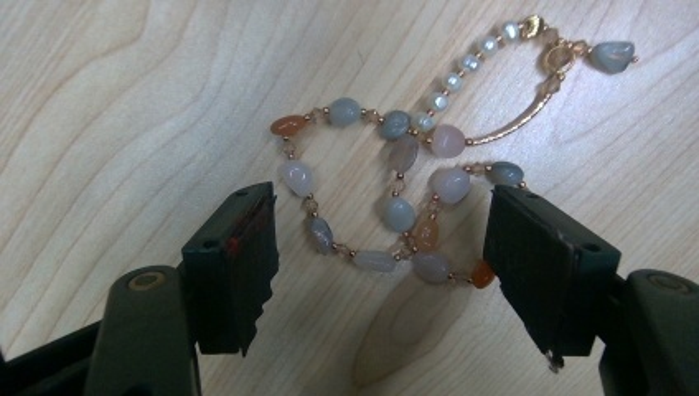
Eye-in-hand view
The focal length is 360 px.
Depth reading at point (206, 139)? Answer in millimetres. About 110 millimeters
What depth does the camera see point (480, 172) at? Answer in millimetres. About 107 millimeters
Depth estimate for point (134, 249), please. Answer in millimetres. About 116 millimeters
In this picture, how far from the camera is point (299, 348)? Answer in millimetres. About 117 millimeters
